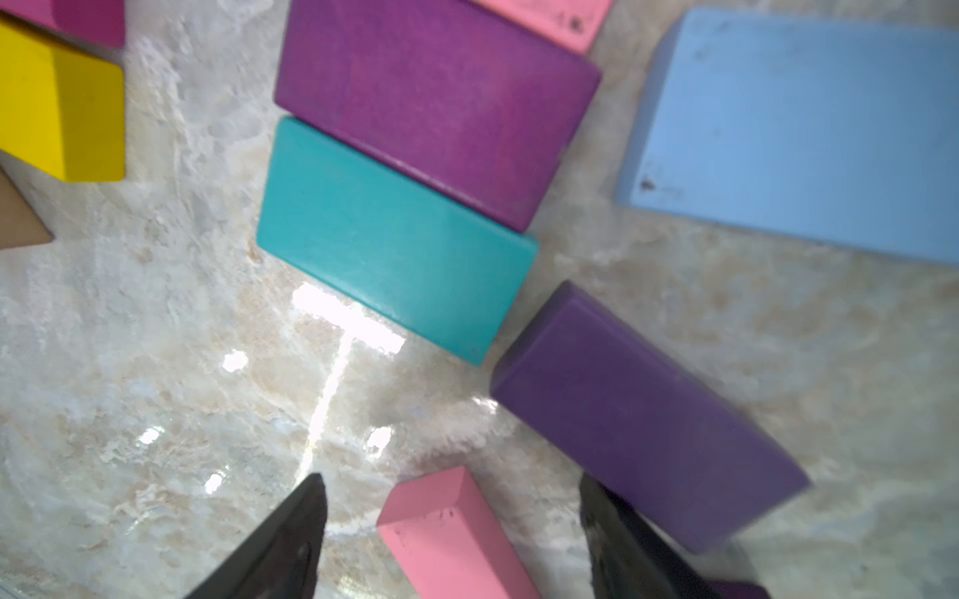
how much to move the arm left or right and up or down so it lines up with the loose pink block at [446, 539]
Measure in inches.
0.2 in left and 0.5 in down
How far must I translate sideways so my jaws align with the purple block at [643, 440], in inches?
1.6 in right
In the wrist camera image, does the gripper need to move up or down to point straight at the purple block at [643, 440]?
Up
